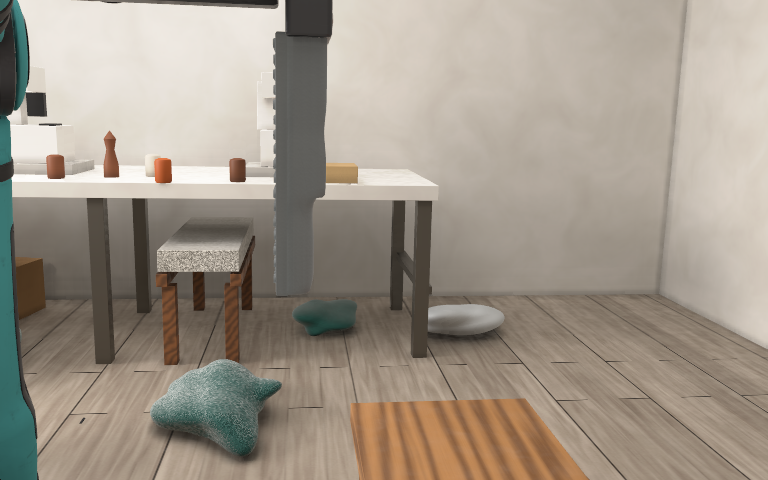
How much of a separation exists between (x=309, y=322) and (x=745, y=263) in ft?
7.928

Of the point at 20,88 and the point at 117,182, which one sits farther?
the point at 117,182

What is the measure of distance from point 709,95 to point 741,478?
102.19 inches

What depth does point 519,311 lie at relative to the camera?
4235 mm

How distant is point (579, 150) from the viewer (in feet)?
14.698

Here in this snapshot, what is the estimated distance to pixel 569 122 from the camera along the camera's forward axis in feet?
14.562

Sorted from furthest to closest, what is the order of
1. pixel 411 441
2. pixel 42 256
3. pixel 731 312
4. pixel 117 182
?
pixel 42 256
pixel 731 312
pixel 117 182
pixel 411 441

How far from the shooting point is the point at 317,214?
4.354 meters

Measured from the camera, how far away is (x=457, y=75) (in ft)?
14.106

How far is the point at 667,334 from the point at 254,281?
2477 mm

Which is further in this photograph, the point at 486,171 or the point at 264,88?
the point at 486,171

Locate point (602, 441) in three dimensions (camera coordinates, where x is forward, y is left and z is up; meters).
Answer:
(2.554, -0.809, -0.746)

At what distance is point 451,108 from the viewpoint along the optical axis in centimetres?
433.2

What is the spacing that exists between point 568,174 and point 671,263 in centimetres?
91.5

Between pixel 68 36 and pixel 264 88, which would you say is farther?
pixel 68 36

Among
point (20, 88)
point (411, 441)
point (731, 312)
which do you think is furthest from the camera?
point (731, 312)

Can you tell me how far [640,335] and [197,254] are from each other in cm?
241.4

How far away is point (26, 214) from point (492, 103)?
2.928 metres

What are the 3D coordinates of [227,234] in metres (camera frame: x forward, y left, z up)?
(3.525, 0.799, 0.028)

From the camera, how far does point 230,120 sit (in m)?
4.187

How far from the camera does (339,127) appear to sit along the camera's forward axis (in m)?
4.272

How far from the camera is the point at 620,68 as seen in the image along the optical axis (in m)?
4.414

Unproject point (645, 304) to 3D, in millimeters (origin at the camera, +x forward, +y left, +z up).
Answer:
(4463, -1691, -417)
